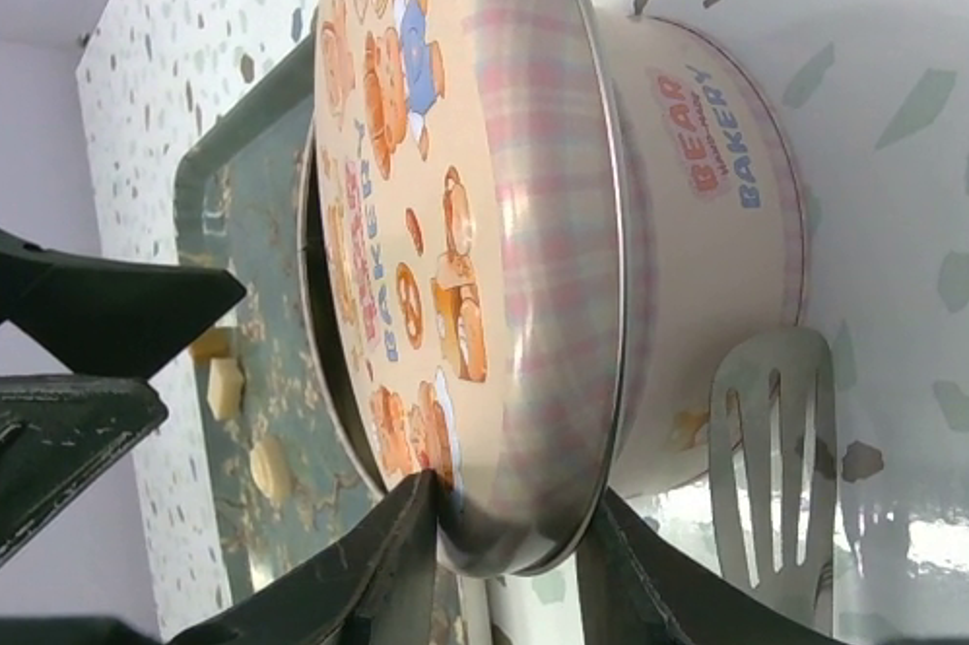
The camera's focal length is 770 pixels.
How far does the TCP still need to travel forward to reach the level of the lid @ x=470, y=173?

The lid @ x=470, y=173: 12 mm.

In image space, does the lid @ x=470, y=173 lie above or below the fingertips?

In the photo, the lid @ x=470, y=173 is above the fingertips.

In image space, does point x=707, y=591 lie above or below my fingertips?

Point x=707, y=591 appears below the fingertips in the picture.

